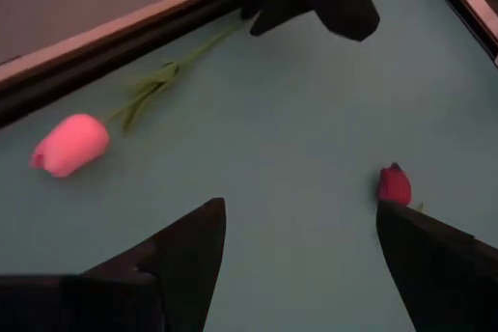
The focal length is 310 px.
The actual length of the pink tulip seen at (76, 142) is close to 4.6cm.
